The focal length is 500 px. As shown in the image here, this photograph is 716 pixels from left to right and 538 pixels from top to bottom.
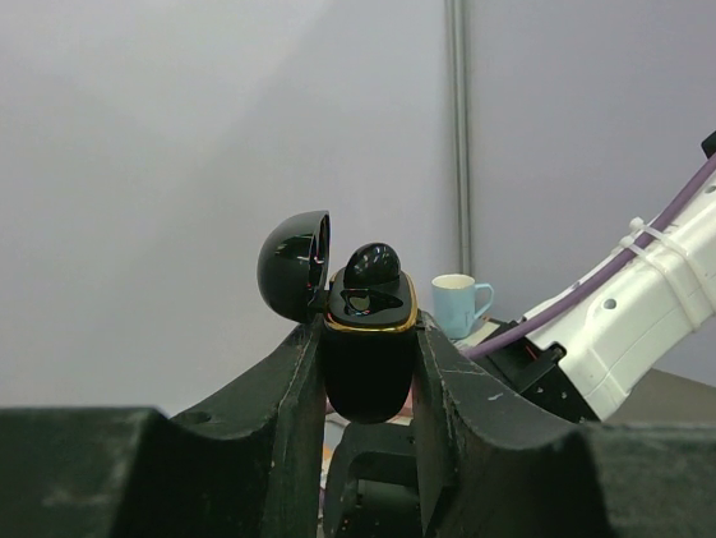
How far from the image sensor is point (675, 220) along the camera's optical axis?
11.47 inches

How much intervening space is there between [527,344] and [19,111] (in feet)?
2.085

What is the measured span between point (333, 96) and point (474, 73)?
334 millimetres

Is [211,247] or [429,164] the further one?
[429,164]

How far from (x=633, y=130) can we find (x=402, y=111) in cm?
41.3

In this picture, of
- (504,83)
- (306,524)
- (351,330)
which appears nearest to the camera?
(306,524)

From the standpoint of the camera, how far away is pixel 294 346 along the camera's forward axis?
116mm

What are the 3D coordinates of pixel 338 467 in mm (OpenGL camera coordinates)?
(-11, -114, -289)

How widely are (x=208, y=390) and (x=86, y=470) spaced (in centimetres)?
83.8

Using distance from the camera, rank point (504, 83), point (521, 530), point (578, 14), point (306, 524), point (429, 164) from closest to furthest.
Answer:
point (521, 530), point (306, 524), point (578, 14), point (504, 83), point (429, 164)

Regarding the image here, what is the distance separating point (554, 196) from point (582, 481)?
3.241 feet

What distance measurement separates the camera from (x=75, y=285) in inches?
26.43

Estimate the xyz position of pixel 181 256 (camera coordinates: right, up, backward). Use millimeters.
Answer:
(-265, 19, -754)

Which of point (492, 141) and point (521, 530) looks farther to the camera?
point (492, 141)

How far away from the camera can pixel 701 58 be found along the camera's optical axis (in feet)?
2.285

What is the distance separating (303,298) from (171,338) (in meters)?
0.708

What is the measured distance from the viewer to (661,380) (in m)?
0.773

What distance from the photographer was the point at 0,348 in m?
0.630

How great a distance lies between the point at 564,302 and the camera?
0.298 metres

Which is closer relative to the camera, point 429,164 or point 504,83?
point 504,83

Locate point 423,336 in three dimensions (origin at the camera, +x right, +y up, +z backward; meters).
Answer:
(0.016, -0.017, -0.123)

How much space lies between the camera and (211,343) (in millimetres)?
807

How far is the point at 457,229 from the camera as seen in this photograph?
1.134m
